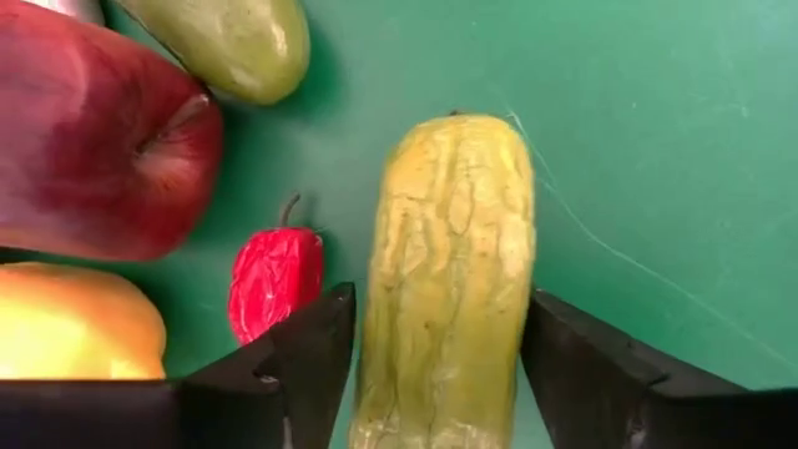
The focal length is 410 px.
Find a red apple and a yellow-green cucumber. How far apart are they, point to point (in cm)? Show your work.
Red apple: at (101, 137), depth ~ 9.0 cm
Yellow-green cucumber: at (450, 275), depth ~ 8.7 cm
Gap across the image ~ 8.4 cm
Depth gap = 9.0 - 8.7 = 0.3 cm
Distance = sqrt(gap across the image**2 + depth gap**2) = sqrt(8.4**2 + 0.3**2) = 8.4 cm
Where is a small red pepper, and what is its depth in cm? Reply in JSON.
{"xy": [276, 280], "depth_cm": 11.3}
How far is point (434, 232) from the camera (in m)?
0.09
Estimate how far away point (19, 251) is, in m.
0.14
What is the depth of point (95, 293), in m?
0.12
